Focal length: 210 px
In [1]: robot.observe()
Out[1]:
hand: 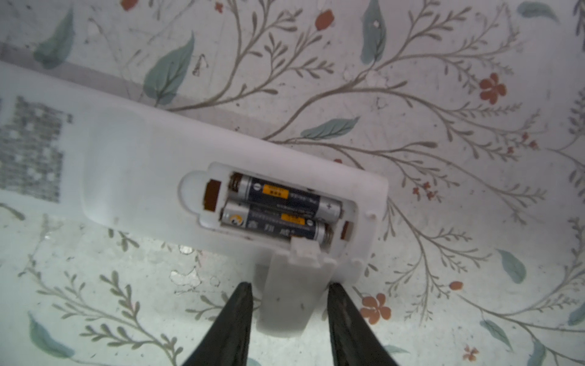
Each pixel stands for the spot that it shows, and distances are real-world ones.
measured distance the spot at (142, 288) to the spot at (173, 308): 1.8 centimeters
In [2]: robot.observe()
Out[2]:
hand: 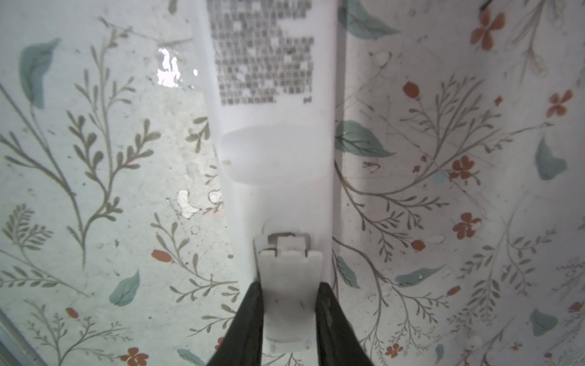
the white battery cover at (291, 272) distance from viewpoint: 8.4 centimeters
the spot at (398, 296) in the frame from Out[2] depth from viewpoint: 13.5 centimeters
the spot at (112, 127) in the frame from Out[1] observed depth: 7.3 centimeters
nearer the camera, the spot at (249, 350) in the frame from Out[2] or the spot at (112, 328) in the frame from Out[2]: the spot at (249, 350) in the frame from Out[2]
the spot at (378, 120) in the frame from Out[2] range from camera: 9.6 centimeters
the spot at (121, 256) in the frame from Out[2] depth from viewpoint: 11.1 centimeters
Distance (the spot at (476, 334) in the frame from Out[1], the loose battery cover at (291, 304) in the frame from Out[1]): 12.0 centimeters
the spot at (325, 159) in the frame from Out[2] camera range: 8.1 centimeters
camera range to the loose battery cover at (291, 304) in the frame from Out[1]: 9.0 centimeters
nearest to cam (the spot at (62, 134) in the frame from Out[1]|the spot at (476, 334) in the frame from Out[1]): the spot at (62, 134) in the frame from Out[1]
